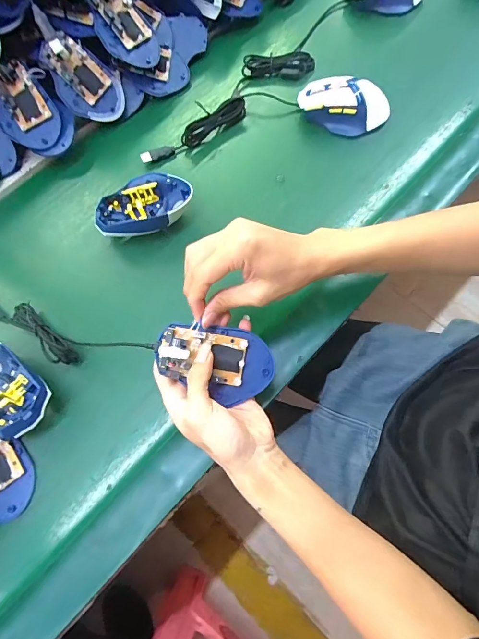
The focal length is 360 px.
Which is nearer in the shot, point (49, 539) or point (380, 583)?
point (380, 583)

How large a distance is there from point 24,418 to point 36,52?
0.452 meters

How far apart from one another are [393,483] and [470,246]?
25.3 cm

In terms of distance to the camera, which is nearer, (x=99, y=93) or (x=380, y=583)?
(x=380, y=583)

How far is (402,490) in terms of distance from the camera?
0.372 metres

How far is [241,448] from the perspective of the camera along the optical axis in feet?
0.979

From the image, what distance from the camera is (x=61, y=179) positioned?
48.9 cm

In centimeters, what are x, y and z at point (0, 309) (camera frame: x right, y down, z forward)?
(-28.6, -1.2, 42.7)

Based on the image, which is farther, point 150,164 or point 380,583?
point 150,164

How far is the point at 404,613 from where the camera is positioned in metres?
0.274

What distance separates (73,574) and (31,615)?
1.78 inches

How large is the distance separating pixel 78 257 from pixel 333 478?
0.427 metres

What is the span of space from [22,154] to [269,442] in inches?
19.62

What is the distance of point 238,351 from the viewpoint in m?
0.335

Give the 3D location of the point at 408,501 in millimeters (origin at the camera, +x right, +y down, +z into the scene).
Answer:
(173, 187, 364)

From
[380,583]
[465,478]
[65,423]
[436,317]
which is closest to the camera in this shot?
[380,583]

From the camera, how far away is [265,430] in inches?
12.99

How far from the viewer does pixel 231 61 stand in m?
0.549

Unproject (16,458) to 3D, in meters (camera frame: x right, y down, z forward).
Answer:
(-0.229, 0.142, 0.365)

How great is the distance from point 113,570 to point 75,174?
0.474 meters

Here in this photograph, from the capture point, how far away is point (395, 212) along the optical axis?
435 millimetres

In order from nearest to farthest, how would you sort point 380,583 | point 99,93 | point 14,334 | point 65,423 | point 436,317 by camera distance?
1. point 380,583
2. point 65,423
3. point 14,334
4. point 99,93
5. point 436,317

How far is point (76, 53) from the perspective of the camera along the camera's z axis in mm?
460
